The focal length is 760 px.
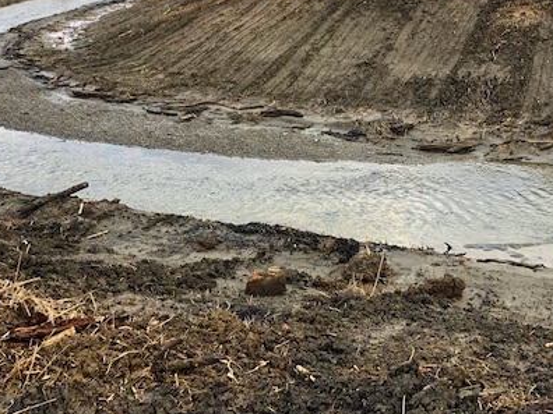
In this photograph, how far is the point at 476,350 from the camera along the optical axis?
10.5 ft

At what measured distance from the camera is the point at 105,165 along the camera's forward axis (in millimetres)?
6655

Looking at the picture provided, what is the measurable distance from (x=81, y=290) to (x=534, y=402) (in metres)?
2.18

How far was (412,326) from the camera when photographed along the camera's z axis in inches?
139

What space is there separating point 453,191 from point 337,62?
128 inches

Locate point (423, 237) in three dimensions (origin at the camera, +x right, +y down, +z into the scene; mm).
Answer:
(989, 204, 5089)

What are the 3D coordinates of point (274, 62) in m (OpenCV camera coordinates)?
(-0.02, -1.73, 8.93)

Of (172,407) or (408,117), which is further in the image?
(408,117)

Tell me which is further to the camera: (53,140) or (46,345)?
(53,140)

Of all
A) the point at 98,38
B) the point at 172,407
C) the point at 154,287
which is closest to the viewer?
the point at 172,407

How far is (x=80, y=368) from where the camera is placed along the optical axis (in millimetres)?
2880

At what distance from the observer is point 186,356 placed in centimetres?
301

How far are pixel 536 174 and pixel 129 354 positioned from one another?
435 centimetres

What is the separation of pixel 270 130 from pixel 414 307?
3.96 m

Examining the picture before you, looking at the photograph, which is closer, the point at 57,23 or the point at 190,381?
the point at 190,381

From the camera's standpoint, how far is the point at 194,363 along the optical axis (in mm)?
2946

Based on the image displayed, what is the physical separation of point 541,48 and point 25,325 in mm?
6634

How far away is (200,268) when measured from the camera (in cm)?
426

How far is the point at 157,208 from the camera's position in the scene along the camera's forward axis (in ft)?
18.6

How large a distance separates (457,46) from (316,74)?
163cm

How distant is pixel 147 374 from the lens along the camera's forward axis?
286 centimetres

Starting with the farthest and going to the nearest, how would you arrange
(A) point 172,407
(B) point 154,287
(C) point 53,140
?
(C) point 53,140
(B) point 154,287
(A) point 172,407

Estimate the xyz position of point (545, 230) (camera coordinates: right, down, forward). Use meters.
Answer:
(1.84, 0.16, 5.17)
